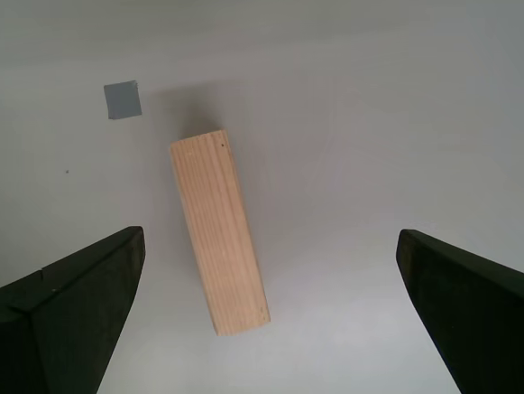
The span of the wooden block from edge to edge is 0.03 meters.
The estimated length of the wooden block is 0.12 meters.
